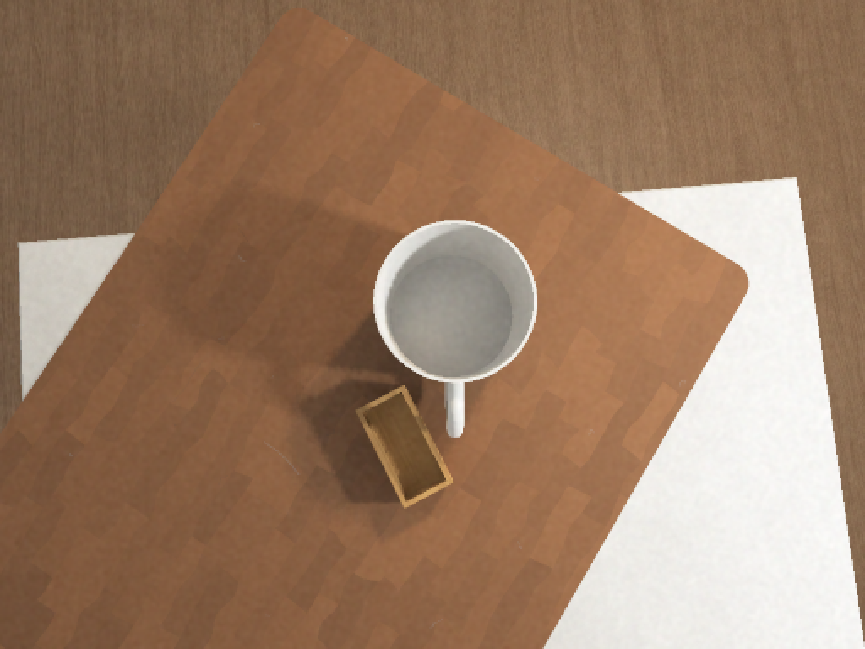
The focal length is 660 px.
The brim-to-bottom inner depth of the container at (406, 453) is 2.1 centimeters.
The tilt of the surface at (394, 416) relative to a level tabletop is 0°.
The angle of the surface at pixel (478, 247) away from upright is 2°.
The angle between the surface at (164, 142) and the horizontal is 0°.
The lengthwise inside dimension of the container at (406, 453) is 6.4 centimeters.
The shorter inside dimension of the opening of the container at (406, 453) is 2.9 centimeters.
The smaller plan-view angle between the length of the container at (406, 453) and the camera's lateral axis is 63°.
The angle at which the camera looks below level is 84°.
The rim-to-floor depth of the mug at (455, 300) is 7.9 centimeters.
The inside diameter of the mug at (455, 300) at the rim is 9.1 centimeters.
